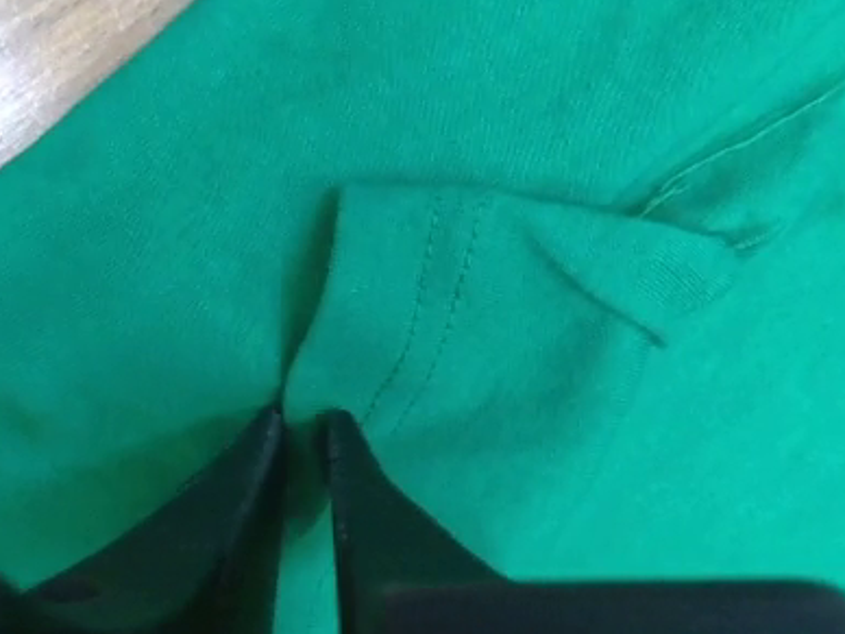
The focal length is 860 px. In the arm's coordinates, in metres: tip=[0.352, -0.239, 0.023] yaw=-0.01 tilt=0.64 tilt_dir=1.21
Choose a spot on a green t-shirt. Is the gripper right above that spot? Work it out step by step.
Green t-shirt: at (508, 116)
Spot straight below the gripper: (294, 413)
Offset right in the image ≈ 0.038 m
Offset up in the image ≈ 0.052 m
Image right, in the arm's axes = (cos(yaw), sin(yaw)) = (cos(-0.01), sin(-0.01)) = (1.000, -0.010)
Image up, in the arm's axes = (-sin(yaw), cos(yaw)) = (0.010, 1.000)
Move = offset right × image right + offset up × image up = 0.038 × (1.000, -0.010) + 0.052 × (0.010, 1.000) = (0.039, 0.052) m
Target = tip + move = (0.352, -0.239) + (0.039, 0.052) = (0.391, -0.187) m
Distance to move = √(0.039² + 0.052²) = 0.065 m
Lined up (within 0.02 m)? 0.065 ≥ 0.02, so no
